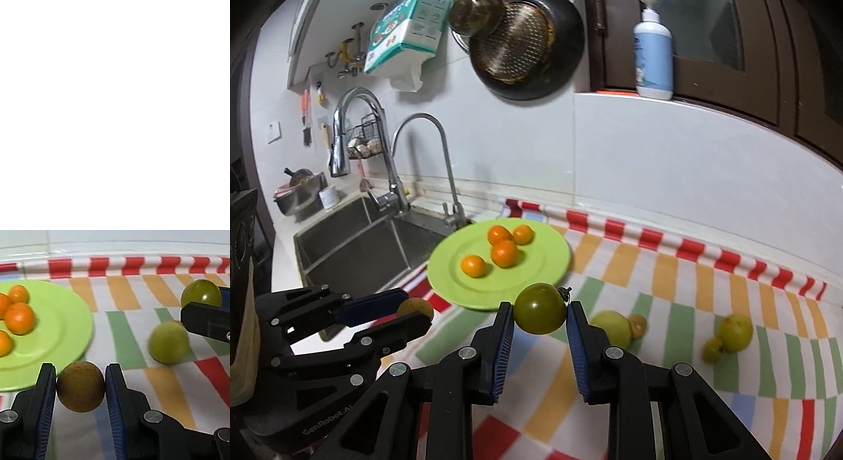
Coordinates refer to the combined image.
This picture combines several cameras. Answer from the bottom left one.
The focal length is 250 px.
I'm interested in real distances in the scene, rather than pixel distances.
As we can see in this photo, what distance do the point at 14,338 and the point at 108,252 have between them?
0.24 meters

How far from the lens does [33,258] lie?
1.290 ft

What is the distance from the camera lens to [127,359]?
29.7cm

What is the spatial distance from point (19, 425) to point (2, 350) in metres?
0.21

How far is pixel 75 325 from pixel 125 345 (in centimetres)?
6.9

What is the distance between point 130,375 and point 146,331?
0.274ft

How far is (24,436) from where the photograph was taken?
0.07 m

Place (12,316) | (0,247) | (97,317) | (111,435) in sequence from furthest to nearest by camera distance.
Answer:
(0,247)
(97,317)
(12,316)
(111,435)

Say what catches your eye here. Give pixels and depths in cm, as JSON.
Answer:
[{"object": "brown fruit", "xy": [81, 386], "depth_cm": 11.7}]

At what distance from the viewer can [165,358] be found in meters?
0.28

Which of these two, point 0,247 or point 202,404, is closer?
point 202,404

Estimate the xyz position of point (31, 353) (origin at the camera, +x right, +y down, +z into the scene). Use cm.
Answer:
(-9.9, 1.2, 28.3)

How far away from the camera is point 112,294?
0.40 metres

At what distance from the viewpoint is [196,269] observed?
47.9 centimetres

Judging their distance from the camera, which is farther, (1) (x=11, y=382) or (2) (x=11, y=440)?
(1) (x=11, y=382)

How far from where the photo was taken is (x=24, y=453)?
0.07 m

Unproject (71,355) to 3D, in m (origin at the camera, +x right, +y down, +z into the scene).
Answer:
(-0.048, 0.012, 0.272)

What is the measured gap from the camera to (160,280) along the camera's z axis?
1.477 feet
